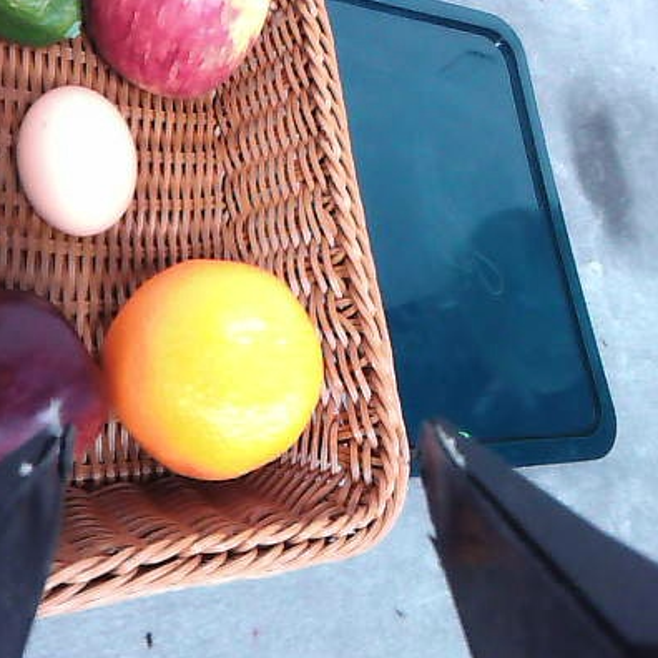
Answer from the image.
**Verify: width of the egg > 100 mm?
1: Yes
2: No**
2: No

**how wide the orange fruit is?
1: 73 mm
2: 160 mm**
1: 73 mm

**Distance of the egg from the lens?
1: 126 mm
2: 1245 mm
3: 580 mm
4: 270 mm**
4: 270 mm

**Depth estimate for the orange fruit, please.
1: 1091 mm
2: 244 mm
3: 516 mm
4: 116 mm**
2: 244 mm

